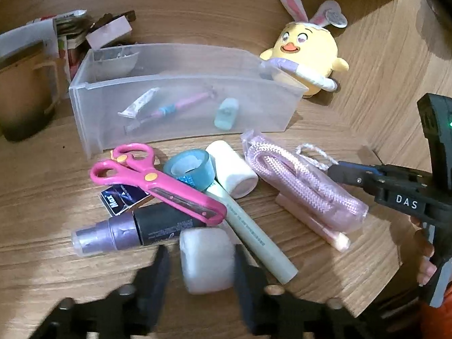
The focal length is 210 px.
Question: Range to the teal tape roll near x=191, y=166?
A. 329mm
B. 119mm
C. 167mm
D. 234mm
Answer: C

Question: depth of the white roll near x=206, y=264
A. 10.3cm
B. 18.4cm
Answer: A

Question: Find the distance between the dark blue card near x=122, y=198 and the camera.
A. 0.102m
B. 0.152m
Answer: B

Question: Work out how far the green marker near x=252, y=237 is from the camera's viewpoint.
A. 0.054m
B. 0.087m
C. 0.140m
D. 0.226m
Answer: C

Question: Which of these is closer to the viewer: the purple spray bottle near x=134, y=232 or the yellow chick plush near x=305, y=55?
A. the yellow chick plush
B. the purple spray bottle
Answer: B

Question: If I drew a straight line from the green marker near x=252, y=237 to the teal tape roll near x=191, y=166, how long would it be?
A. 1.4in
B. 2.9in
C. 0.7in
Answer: B

